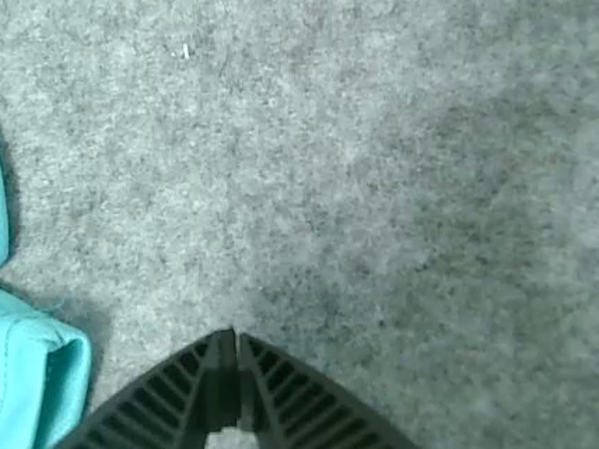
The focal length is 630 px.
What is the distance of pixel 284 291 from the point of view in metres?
0.147

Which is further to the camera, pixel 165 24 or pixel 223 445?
pixel 165 24

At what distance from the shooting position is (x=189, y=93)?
0.158 meters

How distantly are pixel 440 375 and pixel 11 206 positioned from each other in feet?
0.368

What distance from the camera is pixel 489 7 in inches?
6.03

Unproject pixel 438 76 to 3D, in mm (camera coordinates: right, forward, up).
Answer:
(33, 152, 35)

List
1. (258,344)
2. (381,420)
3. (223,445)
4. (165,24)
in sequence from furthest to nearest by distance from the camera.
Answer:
(165,24) > (223,445) > (258,344) > (381,420)

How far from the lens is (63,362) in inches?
5.66

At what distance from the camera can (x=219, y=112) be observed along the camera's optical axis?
0.513ft

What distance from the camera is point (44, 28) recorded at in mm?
166

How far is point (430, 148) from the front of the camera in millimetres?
149

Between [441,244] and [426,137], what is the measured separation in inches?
1.00

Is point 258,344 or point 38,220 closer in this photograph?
point 258,344

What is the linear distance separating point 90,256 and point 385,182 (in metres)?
0.074

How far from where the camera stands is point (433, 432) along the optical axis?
13.8 cm

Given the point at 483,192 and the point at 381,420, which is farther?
the point at 483,192

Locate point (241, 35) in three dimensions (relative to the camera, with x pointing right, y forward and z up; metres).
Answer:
(-0.015, 0.159, 0.047)

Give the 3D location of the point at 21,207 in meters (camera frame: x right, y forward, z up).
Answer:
(-0.070, 0.158, 0.004)

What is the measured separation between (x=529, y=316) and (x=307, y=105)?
0.070 meters

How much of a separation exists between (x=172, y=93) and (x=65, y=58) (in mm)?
31

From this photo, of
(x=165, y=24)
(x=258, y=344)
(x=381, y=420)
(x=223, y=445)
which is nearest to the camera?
(x=381, y=420)

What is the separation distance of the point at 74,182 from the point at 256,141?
0.047 meters

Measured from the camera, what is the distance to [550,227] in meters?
0.143
